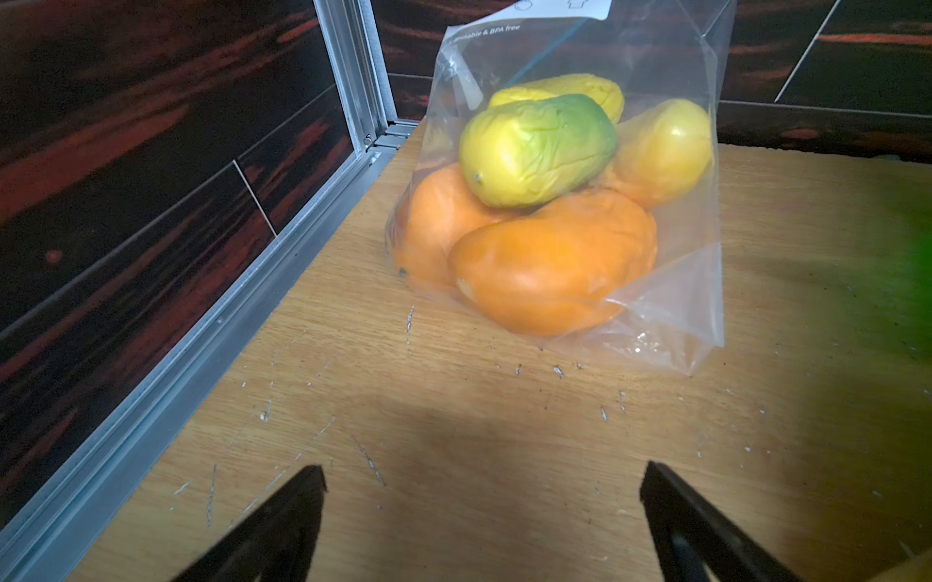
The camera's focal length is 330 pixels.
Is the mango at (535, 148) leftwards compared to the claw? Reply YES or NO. NO
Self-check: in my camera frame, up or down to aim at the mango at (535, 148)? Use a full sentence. To face the mango at (535, 148) head-on, the arm should shift in its camera frame up.
